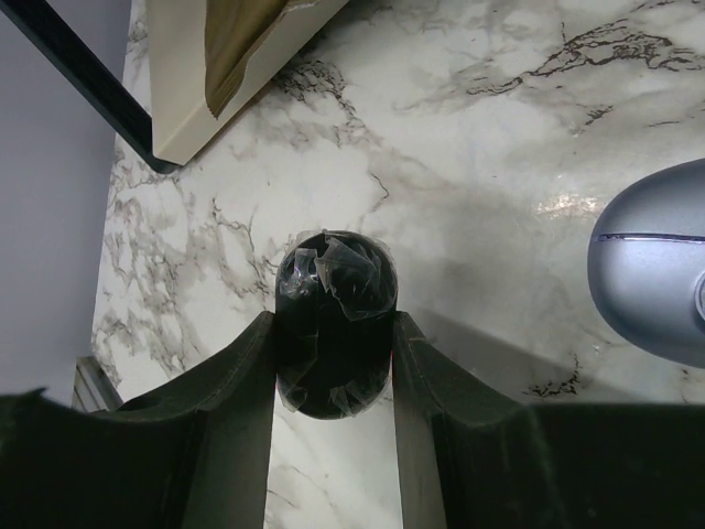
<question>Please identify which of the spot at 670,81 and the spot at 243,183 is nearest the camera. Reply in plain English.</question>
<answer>Going with the spot at 670,81.</answer>
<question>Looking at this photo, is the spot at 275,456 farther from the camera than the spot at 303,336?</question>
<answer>No.</answer>
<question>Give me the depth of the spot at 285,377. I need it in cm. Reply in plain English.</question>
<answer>The camera is 9.0 cm from the spot at 285,377.</answer>
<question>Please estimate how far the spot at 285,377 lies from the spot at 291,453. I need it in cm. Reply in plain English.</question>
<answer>About 4.0 cm.</answer>
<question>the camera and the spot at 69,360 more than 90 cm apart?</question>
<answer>No.</answer>
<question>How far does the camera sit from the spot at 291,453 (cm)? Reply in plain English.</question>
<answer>It's about 5.1 cm away.</answer>
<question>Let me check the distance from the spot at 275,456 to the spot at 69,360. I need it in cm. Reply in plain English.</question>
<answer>approx 59.6 cm</answer>
